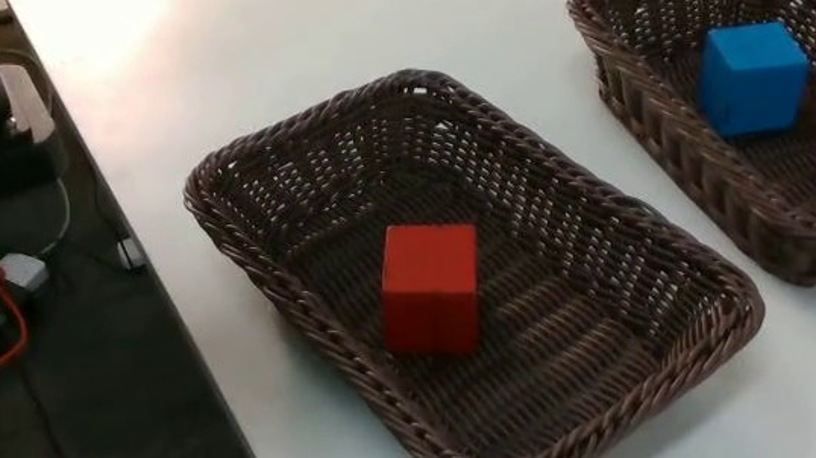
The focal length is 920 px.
Work out how long the red cube seen at (433,287) is. Round it.
=> 7 cm
Jaw opening for the red cube seen at (433,287)? Round it.
=> 5 cm
What's the minimum gripper opening that fits around the blue cube seen at (754,76)? Round it.
=> 7 cm
Given the red cube seen at (433,287) and the blue cube seen at (754,76), return the one closer to the camera.
=> The red cube
